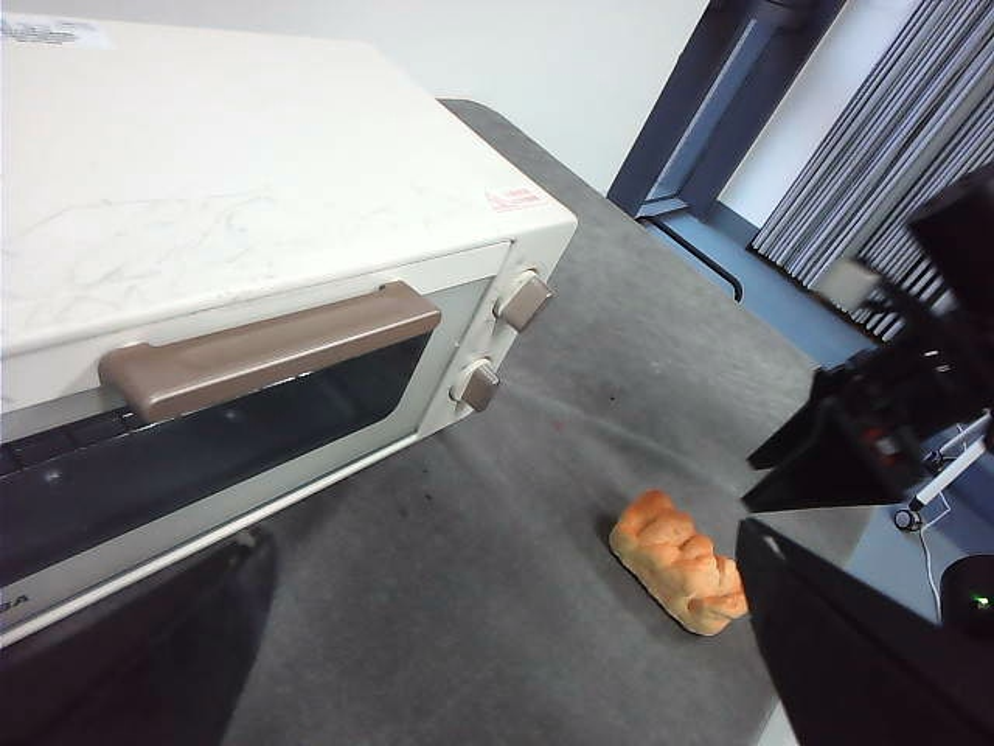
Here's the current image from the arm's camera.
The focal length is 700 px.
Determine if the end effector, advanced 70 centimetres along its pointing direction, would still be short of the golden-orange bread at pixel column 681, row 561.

No.

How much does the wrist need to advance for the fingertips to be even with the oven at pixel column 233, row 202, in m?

0.182 metres.

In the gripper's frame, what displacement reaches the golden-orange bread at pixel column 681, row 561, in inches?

Right by 4.5 inches, down by 8.4 inches and forward by 11.6 inches.

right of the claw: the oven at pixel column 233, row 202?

No.

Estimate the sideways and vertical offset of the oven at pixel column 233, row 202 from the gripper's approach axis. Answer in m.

Left by 0.110 metres and up by 0.036 metres.

